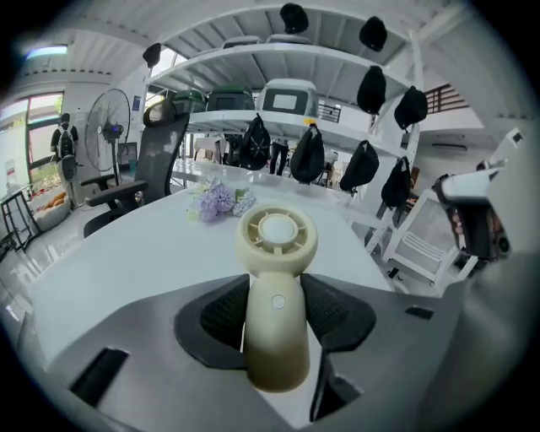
I want the depth gap: how far behind the point at [323, 258] is the point at [375, 138]? Tell me briefly.
=> by 22.1 cm
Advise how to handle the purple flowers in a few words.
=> Lift gently, without crushing the petals.
What is the distance between the camera and the cream handheld fan at [276, 283]? Tell me briefly.
=> Roughly 7.7 cm.
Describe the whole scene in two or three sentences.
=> A gripper holds a cream-coloured object with a round head above a white table, with a bunch of pale purple flowers lying behind it. Beyond the table are a black office chair, a standing fan and white shelves with black bags and caps hanging from them. A white slatted chair stands to the right.
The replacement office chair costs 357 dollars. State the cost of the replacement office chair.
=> 357 dollars
Distance from the cream handheld fan at [276, 283] to the point at [375, 138]? Tell me briefly.
=> Estimated: 74.1 cm.
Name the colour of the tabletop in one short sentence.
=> The tabletop is white.
